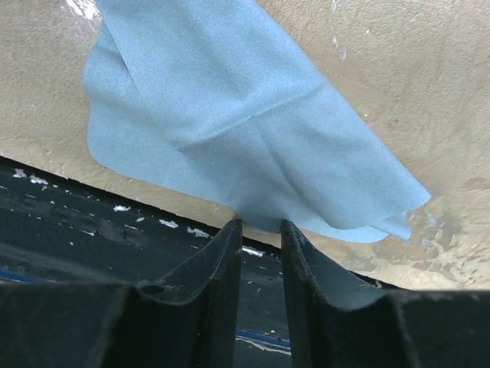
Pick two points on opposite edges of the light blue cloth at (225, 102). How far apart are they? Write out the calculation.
Physical size ≈ 12.6 cm
Opposite edges: (93, 48), (417, 181)
Size in pixels = √((417 - 93)² + (181 - 48)²) = 350 px
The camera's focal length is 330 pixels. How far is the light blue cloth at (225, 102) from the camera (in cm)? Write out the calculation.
Distance from the camera = focal length · physical size / size in pixels = 330 · 12.6 / 350 = 11.9 cm
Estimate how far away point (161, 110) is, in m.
0.112
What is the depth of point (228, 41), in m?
0.100
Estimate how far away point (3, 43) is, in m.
0.105
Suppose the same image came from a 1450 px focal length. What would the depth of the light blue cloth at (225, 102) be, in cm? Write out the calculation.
Distance from the camera = focal length · physical size / size in pixels = 1450 · 12.6 / 350 = 52.2 cm
